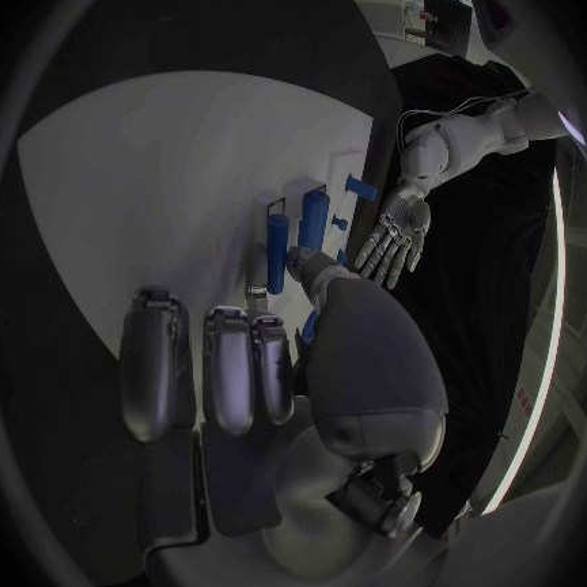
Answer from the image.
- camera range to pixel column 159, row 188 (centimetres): 7
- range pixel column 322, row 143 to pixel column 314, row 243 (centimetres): 9
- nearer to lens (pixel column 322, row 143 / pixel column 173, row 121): pixel column 173, row 121
